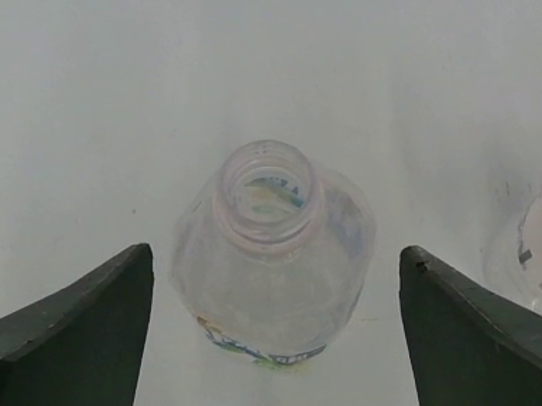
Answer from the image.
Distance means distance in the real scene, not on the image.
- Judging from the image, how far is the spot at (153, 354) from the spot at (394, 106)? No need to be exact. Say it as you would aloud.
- twenty-two centimetres
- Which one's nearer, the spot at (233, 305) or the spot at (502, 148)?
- the spot at (233, 305)
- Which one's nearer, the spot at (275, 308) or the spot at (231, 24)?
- the spot at (275, 308)
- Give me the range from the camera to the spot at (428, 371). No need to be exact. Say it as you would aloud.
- twelve centimetres
